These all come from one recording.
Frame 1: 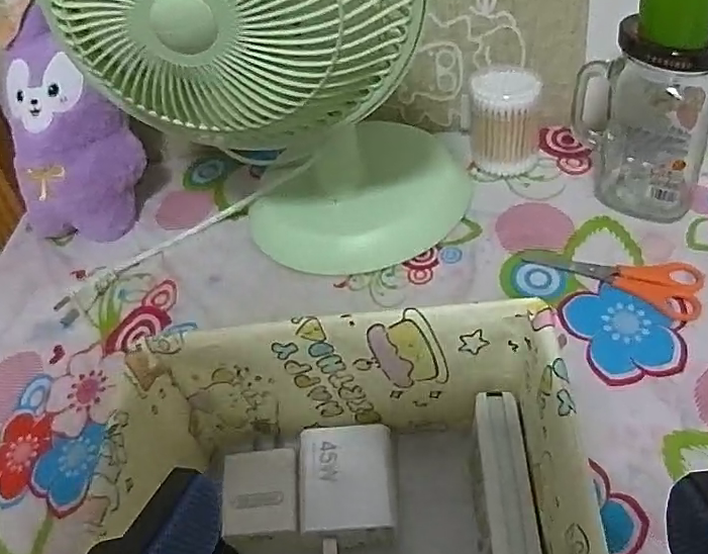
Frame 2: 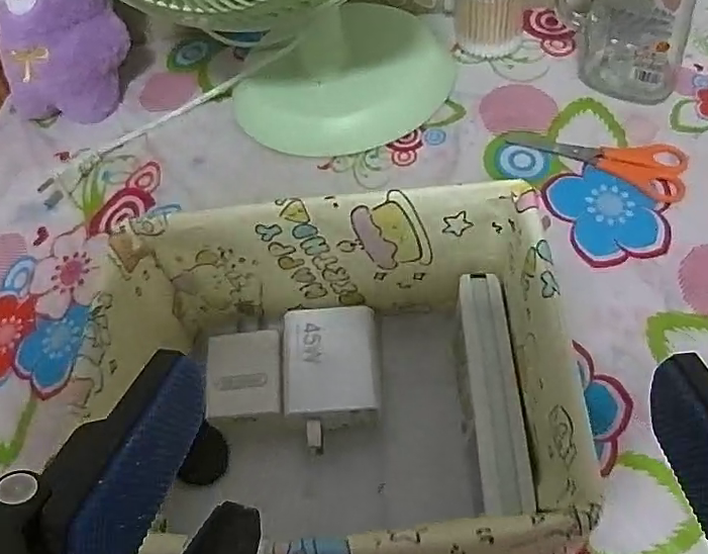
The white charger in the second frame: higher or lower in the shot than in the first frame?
Higher.
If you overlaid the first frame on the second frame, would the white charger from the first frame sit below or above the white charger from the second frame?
Below.
